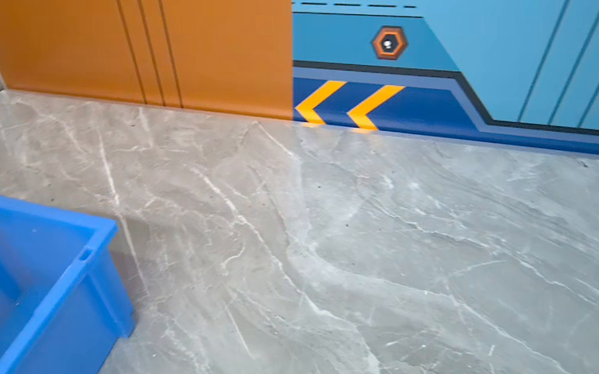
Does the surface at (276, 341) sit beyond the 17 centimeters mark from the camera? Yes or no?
Yes.
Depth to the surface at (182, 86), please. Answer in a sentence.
The camera is 67.4 centimeters from the surface at (182, 86).
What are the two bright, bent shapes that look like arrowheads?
They are chevron markings on the wall panel.
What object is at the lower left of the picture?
It is a blue plastic bin.
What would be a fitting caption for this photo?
A blue bin sits on a grey marbled floor in front of an orange and blue wall.
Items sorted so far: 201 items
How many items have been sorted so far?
201 items
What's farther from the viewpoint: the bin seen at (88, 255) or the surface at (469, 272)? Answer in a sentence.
The surface at (469, 272) is farther.
